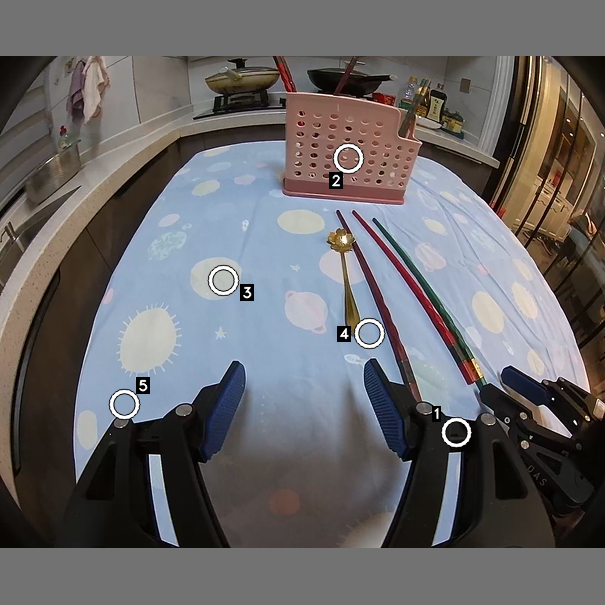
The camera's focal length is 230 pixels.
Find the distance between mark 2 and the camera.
9.9 inches
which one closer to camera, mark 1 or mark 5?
mark 1
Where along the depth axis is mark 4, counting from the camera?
7.0 inches
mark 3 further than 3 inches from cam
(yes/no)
yes
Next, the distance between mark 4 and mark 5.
8.0 inches
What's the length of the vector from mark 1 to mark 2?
11.7 inches
